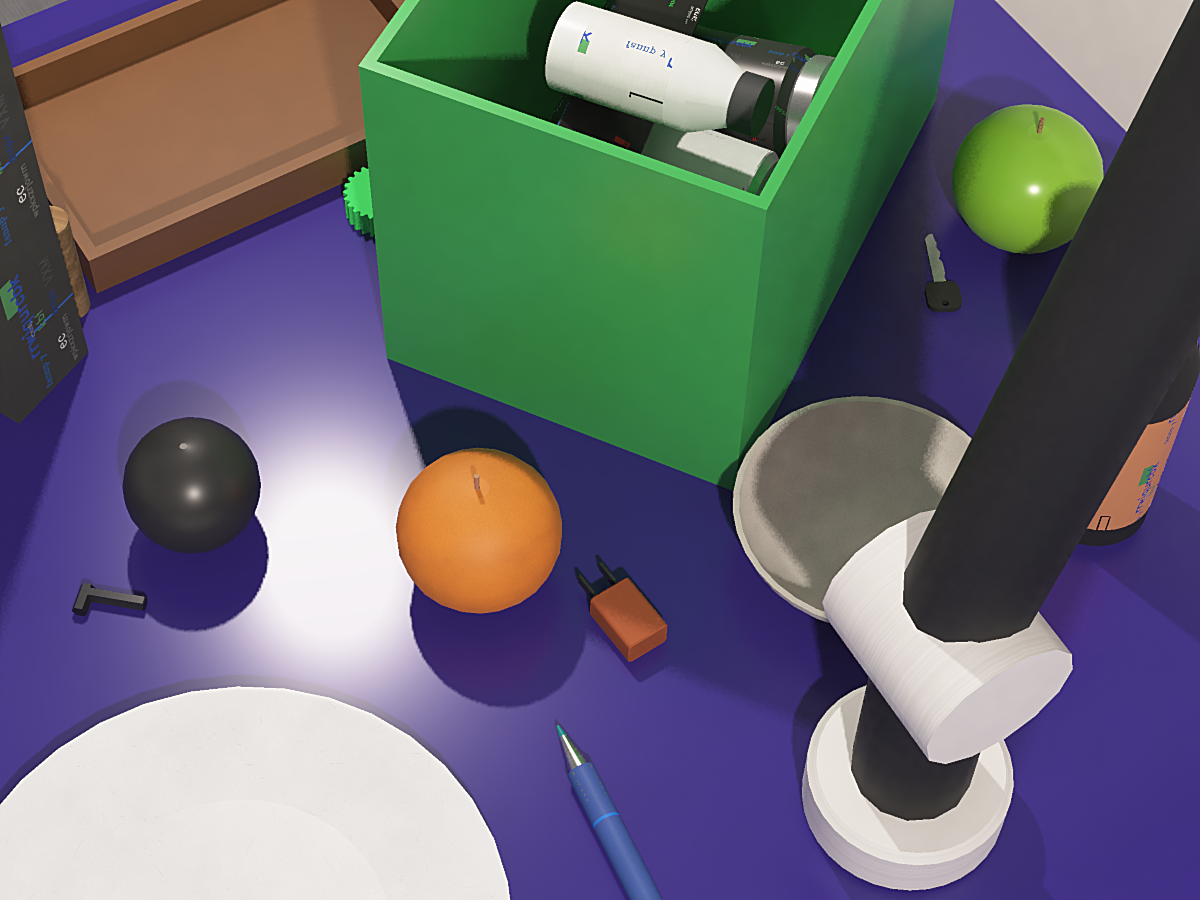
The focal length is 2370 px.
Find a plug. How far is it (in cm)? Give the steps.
Pixel: (625, 616)
Edges: (600, 625), (640, 592)
Size in pixels = √((640 - 600)² + (625 - 592)²) = 52 px
Physical size ≈ 2.6 cm
Depth = focal length · physical size / size in pixels = 2370 · 2.6 / 52 = 118.5 cm
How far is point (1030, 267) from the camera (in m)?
1.30
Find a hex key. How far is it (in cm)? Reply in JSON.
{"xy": [105, 598], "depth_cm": 115.9}
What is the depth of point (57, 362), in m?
1.23
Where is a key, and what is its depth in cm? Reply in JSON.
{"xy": [939, 284], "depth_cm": 128.4}
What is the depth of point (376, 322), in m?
1.27
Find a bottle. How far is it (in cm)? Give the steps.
Pixel: (654, 73)
Edges: (551, 40), (769, 110)
Size in pixels = √((769 - 551)² + (110 - 40)²) = 229 px
Physical size ≈ 11.4 cm
Depth = focal length · physical size / size in pixels = 2370 · 11.4 / 229 = 118.0 cm
